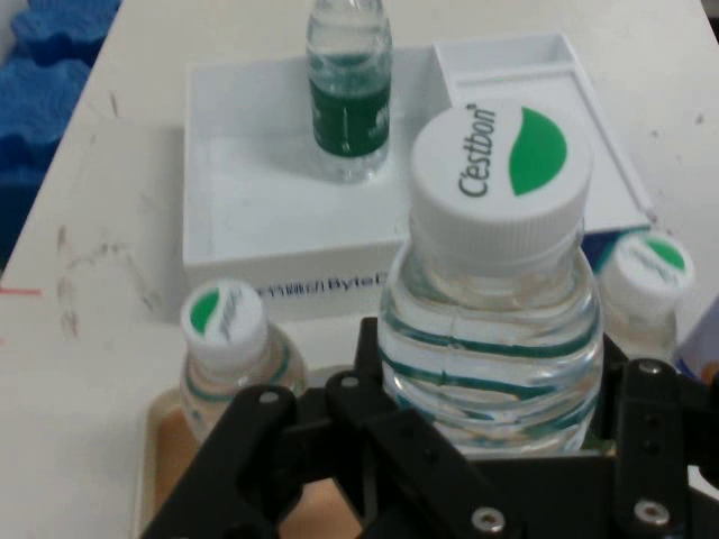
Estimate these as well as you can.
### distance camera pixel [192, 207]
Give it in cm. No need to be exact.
About 45 centimetres

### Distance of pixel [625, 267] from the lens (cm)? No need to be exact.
About 27 centimetres

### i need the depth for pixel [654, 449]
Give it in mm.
About 113 millimetres

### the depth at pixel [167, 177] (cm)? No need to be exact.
About 56 centimetres

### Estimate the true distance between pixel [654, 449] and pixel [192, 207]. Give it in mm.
About 380 millimetres

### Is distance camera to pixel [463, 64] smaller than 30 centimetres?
Nope

